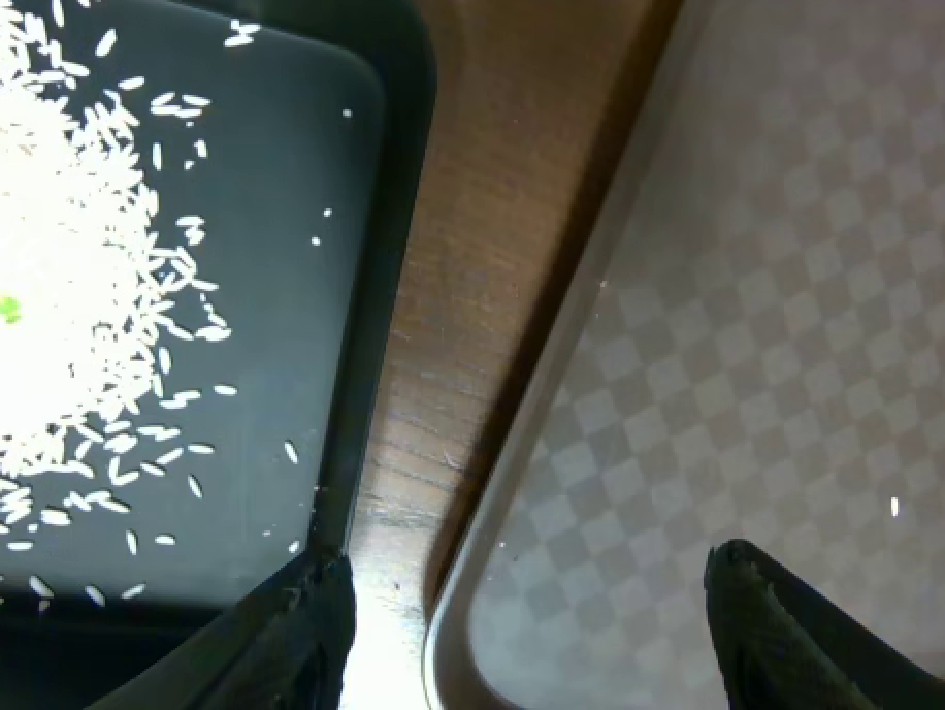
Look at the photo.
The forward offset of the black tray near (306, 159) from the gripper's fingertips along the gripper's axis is 109 mm.
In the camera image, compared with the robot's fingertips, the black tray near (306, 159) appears higher.
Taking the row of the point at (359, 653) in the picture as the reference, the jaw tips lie above it.
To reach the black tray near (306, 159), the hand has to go left.
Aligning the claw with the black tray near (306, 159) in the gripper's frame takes 57 mm left and 37 mm up.
